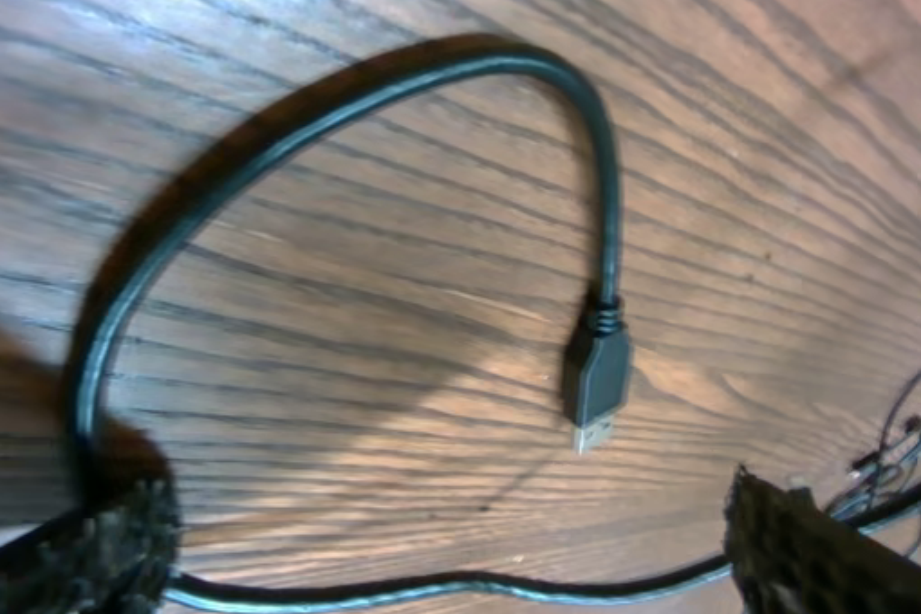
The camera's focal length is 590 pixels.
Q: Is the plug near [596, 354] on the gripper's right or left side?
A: That's right.
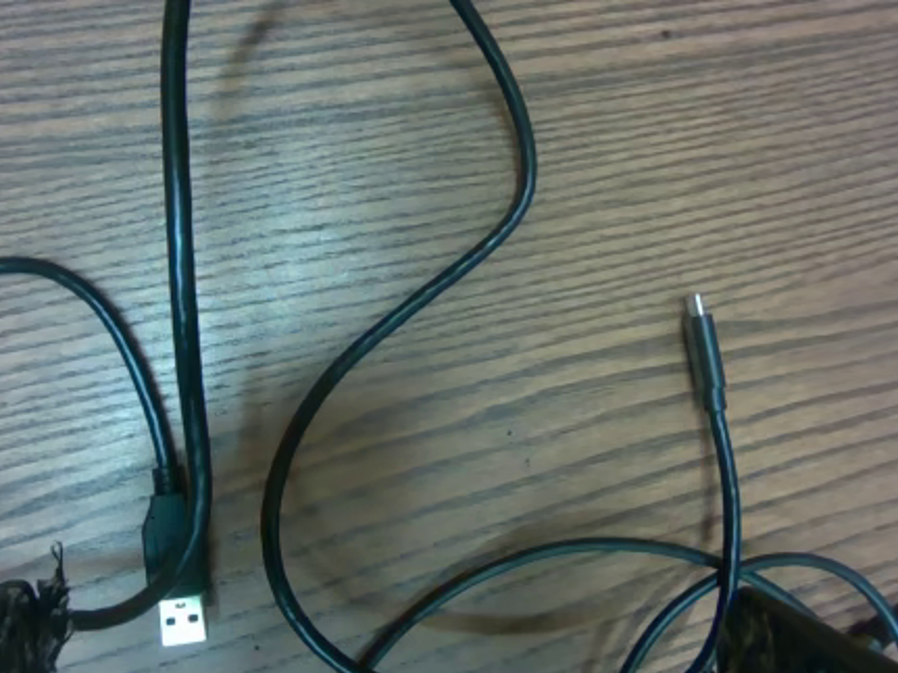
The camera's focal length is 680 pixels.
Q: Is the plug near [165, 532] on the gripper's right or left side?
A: That's left.
